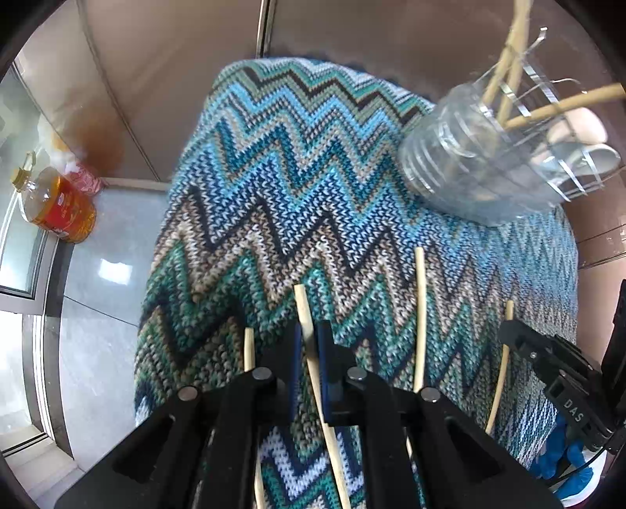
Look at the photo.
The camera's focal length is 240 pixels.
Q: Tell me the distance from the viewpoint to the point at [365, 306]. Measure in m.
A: 0.145 m
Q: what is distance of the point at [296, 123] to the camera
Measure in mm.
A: 159 mm
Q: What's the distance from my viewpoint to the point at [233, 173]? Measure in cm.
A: 13.5 cm
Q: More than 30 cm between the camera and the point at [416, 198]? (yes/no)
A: no
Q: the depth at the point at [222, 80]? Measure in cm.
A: 15.8 cm
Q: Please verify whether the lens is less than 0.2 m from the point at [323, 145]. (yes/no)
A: yes
